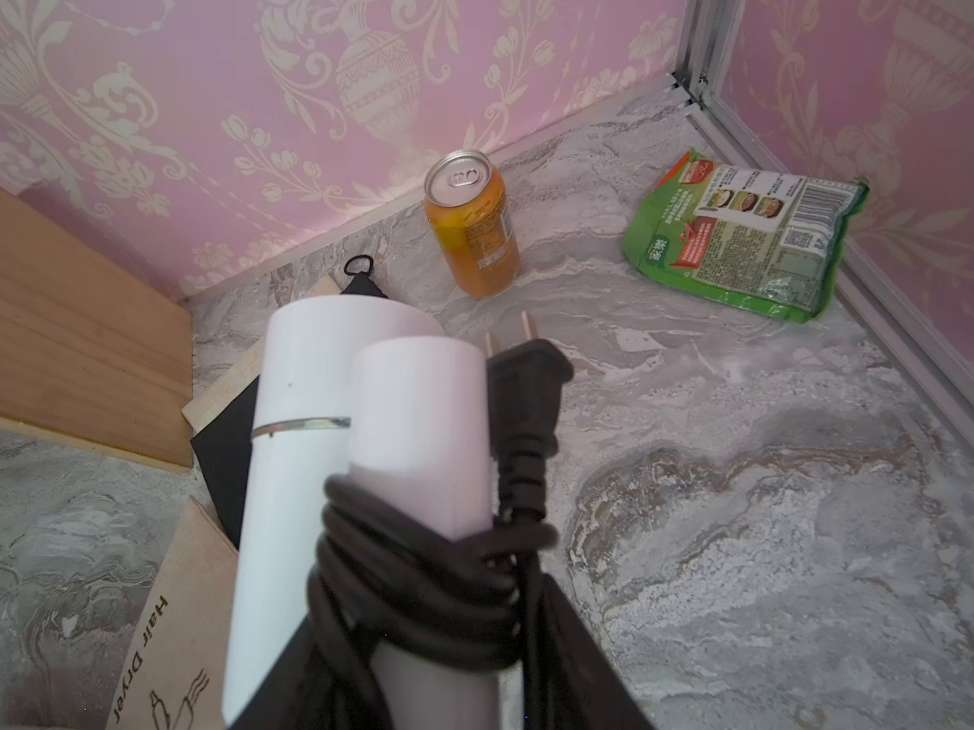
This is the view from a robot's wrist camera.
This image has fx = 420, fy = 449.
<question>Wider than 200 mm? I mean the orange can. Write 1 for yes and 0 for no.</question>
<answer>0</answer>
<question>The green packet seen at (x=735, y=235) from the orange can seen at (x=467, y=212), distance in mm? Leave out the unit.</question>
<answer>214</answer>
